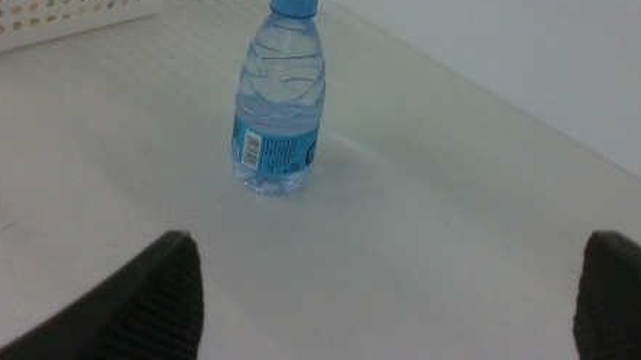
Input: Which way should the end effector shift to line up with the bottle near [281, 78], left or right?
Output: Easy: left.
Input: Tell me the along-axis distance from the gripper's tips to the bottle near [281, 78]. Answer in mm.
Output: Approx. 319mm.
